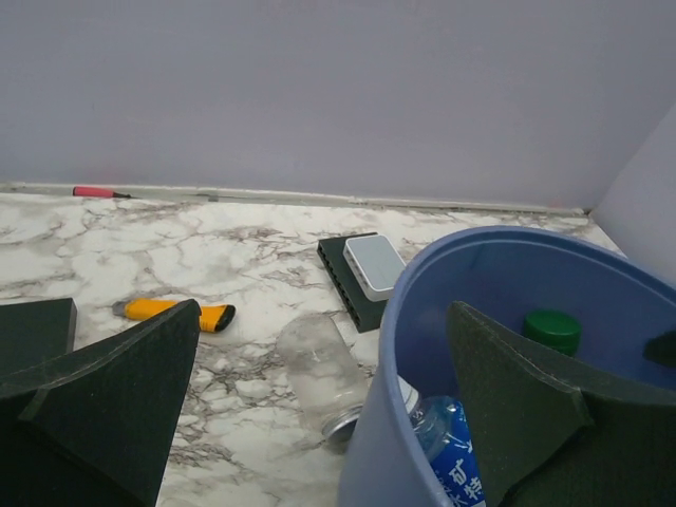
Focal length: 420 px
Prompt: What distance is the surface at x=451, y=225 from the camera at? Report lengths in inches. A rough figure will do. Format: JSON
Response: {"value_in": 30}

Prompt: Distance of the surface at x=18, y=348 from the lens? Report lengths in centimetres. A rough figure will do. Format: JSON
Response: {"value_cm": 42}

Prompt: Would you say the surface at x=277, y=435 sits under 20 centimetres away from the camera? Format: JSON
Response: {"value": false}

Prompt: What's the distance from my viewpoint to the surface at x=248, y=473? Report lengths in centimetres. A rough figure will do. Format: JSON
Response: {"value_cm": 40}

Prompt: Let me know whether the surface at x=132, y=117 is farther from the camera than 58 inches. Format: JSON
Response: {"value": false}

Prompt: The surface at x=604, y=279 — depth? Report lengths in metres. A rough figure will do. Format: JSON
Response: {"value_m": 0.30}

